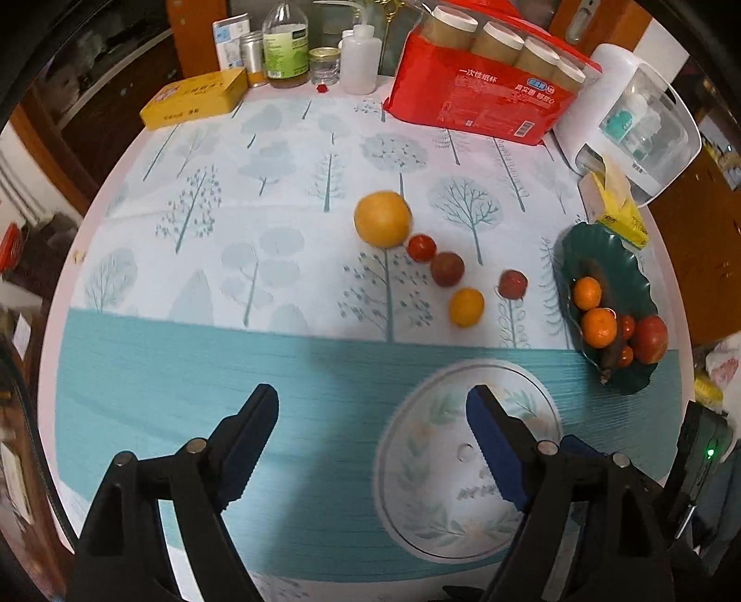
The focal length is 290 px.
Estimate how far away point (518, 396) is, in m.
0.241
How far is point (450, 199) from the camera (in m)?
0.306
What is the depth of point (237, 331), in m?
0.232
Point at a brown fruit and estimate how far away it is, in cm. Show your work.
Location: (446, 266)
Endpoints: (447, 251), (447, 286)
Size in the image = 286 - 251 = 35 px
Physical size ≈ 3.2 cm
Depth = focal length × physical size / size in the image = 290 × 3.2 / 35 = 26.5 cm
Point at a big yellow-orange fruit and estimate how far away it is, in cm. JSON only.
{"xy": [382, 214], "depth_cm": 23.4}
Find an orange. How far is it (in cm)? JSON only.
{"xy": [598, 322], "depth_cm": 23.4}
